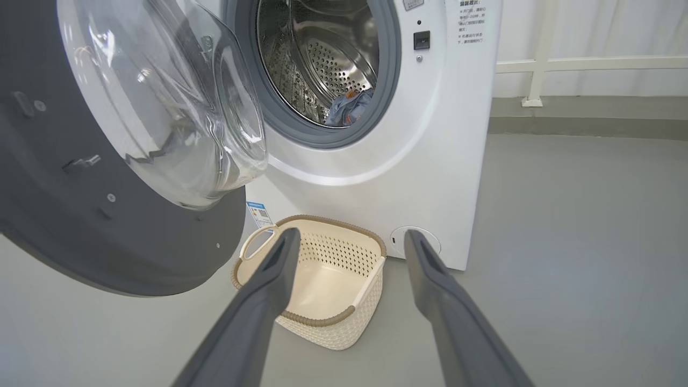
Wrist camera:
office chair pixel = office chair not visible
